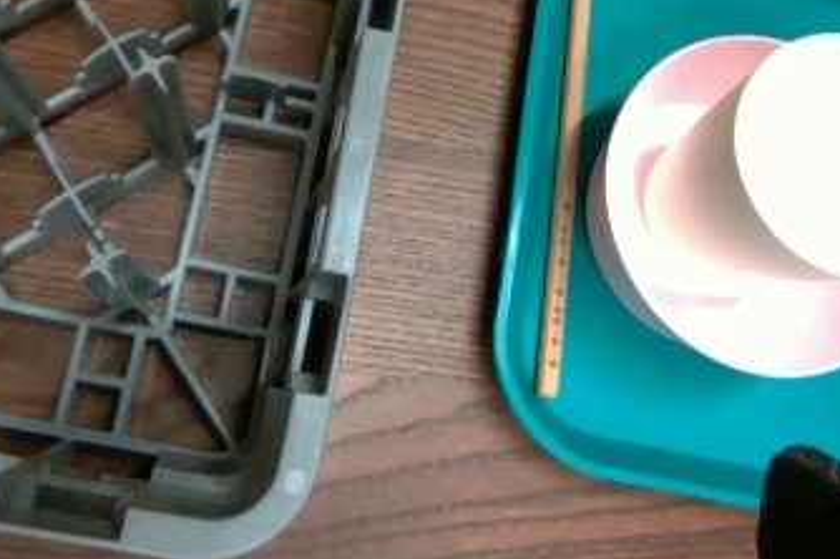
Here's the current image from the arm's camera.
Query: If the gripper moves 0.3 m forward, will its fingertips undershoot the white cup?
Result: no
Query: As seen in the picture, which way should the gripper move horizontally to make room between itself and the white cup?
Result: left
